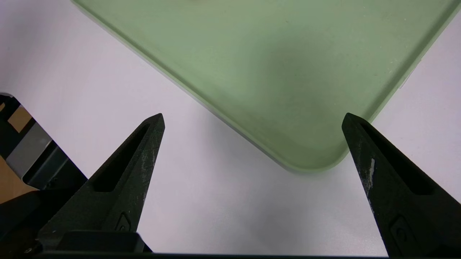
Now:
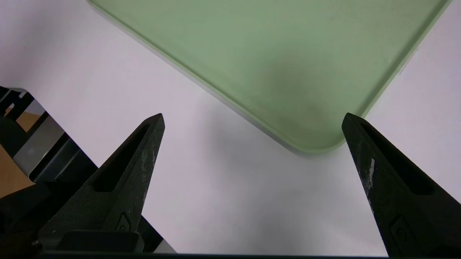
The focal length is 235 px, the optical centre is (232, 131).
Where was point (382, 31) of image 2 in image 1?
[386, 41]
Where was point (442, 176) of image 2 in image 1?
hidden
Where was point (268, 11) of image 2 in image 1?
[264, 16]
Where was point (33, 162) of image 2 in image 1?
[26, 164]
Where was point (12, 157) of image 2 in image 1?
[5, 158]
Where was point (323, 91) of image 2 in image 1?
[322, 105]
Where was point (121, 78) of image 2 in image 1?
[110, 85]
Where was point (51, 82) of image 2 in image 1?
[38, 87]
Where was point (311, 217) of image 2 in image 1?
[305, 239]
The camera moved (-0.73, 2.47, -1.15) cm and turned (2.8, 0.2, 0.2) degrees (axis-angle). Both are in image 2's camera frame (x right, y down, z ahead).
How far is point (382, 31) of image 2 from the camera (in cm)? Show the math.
In image 1: (386, 41)
Lens distortion: small
Corrected for the turn = (386, 41) rotated by (-2.8, -0.2, -0.2) degrees = (382, 54)
Shift in y = 54 − 31 = 23 px
Pixels from centre = 54 − 131 = -77 px
Depth = (focal length × move down − pixels from centre × move ahead) / shift = (235 × 2.47 − (-77) × (-1.15)) / 23 = (580.45 − 88.55) / 23 = 491.9 / 23 = 21.4 cm
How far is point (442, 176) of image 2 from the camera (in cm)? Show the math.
In image 1: hidden, so can't triangulate
Estimated depth ≈ 18.4 cm
